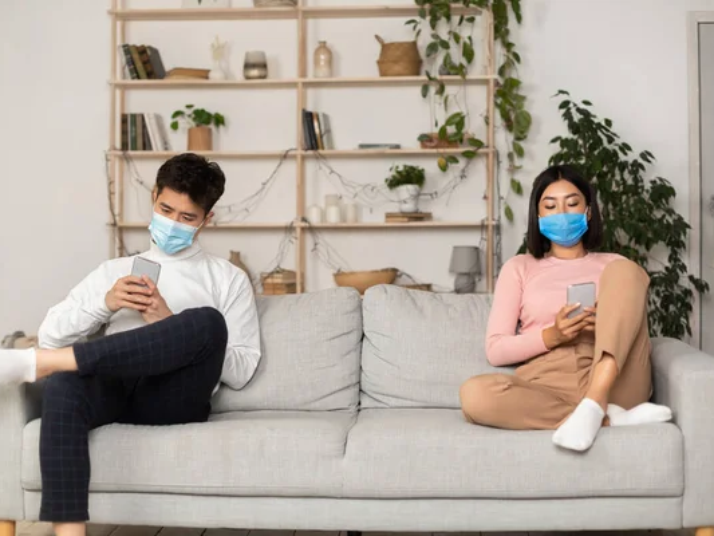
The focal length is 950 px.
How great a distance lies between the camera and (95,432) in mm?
2318

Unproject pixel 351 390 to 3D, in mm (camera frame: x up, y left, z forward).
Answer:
(-361, 16, 2805)

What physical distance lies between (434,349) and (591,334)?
18.2 inches

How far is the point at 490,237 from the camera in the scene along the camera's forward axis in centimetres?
488

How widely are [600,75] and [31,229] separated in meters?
3.18

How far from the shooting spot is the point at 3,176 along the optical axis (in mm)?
5210

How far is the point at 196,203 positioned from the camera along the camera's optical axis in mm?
2597

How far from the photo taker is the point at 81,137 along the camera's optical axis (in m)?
5.18

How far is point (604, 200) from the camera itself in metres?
4.58

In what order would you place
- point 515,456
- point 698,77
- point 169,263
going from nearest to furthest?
point 515,456 → point 169,263 → point 698,77

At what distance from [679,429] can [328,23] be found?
11.1ft

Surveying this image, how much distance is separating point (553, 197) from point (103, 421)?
4.55ft

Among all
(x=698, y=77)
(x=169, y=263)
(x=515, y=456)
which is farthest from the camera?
(x=698, y=77)

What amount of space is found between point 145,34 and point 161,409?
10.7 feet

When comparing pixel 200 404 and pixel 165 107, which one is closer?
pixel 200 404

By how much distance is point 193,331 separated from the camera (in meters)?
2.28

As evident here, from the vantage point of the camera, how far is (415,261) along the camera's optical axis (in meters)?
5.07

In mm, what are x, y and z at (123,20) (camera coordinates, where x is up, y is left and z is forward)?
(1337, 1261, 5143)

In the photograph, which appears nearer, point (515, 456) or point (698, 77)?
point (515, 456)

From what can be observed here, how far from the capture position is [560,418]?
7.85 ft

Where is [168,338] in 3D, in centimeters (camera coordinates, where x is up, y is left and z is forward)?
(-17, 45, 225)

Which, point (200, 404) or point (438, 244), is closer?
point (200, 404)

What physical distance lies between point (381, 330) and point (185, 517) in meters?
0.84
